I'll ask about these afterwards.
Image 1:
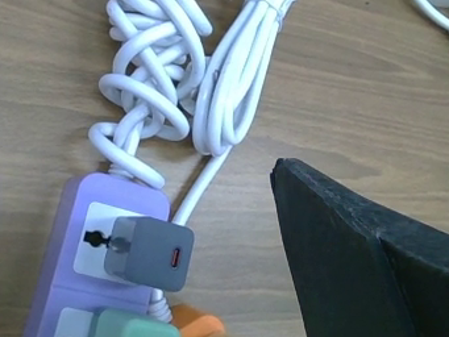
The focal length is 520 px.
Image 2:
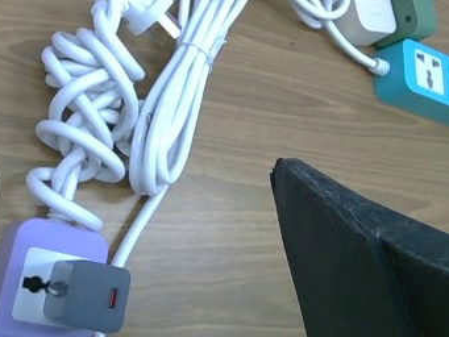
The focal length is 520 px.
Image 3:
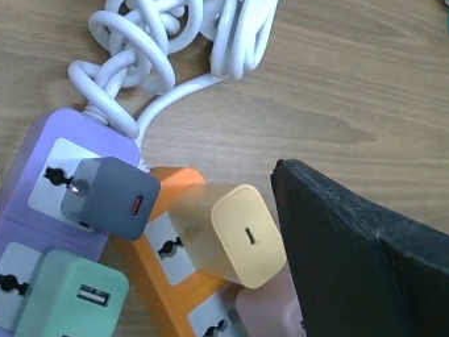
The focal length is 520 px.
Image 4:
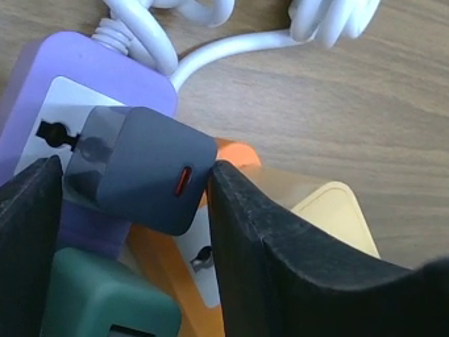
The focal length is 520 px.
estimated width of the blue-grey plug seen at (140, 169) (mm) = 38
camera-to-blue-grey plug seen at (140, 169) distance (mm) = 131
